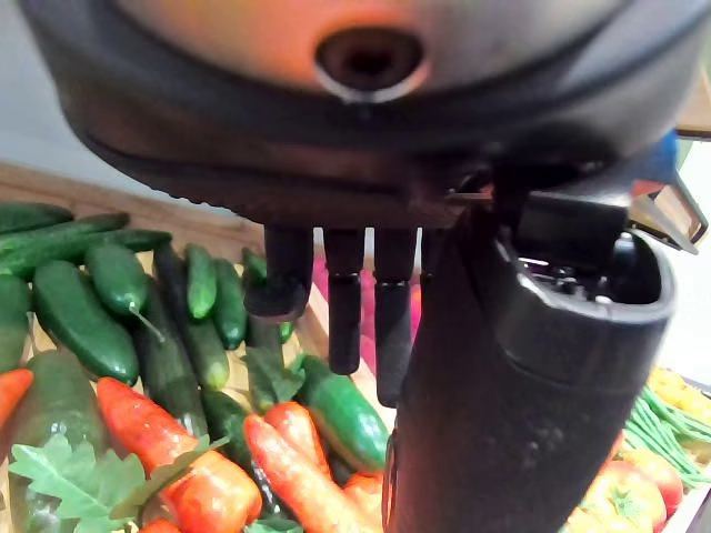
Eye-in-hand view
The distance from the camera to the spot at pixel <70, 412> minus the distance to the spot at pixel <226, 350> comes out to -0.132 m.
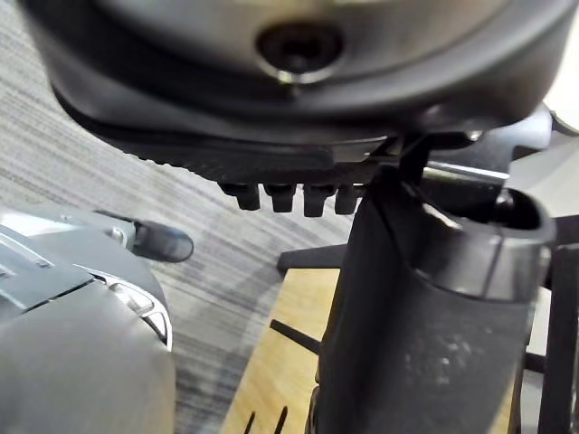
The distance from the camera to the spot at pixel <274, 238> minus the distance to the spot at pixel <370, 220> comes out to 0.600 m.
